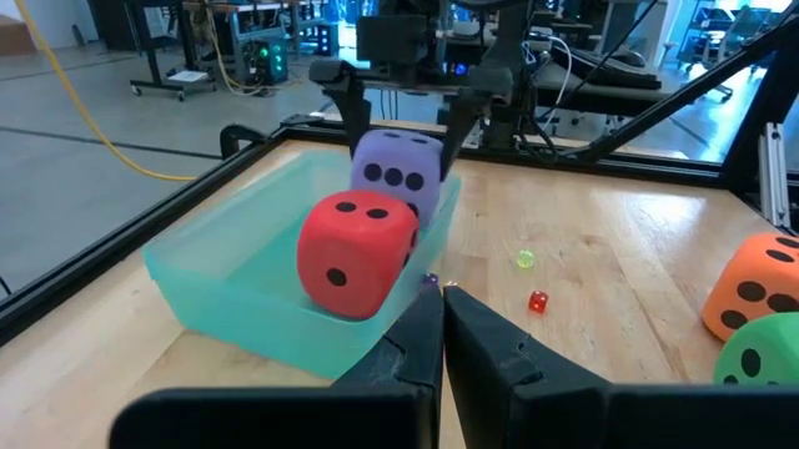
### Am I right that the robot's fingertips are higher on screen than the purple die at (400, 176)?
Nope

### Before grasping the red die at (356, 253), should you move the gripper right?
Nope

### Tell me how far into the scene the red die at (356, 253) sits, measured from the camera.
298 millimeters

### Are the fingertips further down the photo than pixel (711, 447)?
Nope

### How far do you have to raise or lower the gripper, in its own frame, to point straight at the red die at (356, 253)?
63 millimeters down

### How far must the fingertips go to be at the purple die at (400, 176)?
250 millimeters

